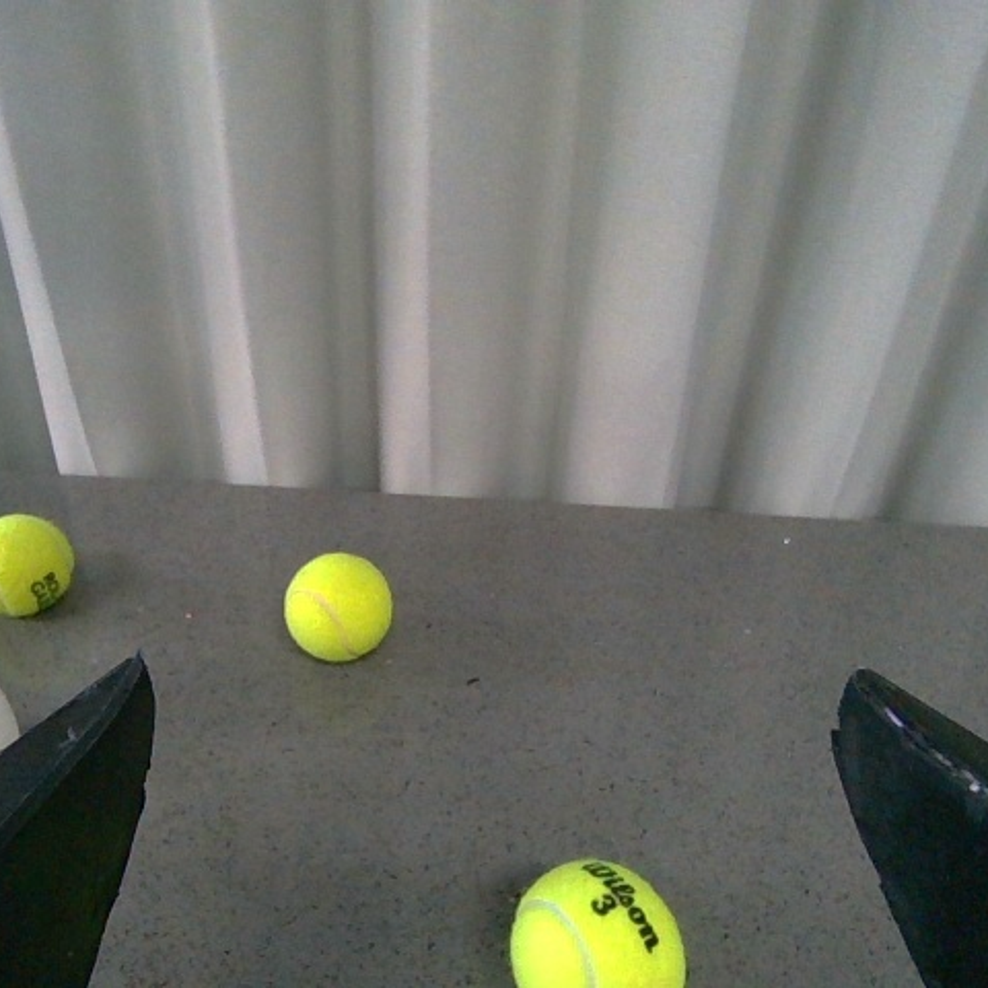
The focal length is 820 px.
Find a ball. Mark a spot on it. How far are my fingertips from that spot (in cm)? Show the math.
Where the fingertips would meet: pixel (478, 688), depth ~ 10.0 cm
Ball: pixel (593, 927), depth ~ 30.5 cm
Ahead = object depth - fingertip depth = 30.5 - 10.0 = 20.5 cm
Right of the fingertips ~ 5.9 cm
Down from the fingertips ~ 13.6 cm
Straight-line distance = sqrt(ahead**2 + right**2 + down**2) = sqrt(20.5**2 + 5.9**2 + 13.6**2) = 25.3 cm
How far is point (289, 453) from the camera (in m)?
0.713
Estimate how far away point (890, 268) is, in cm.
58.4
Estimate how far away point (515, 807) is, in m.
0.426
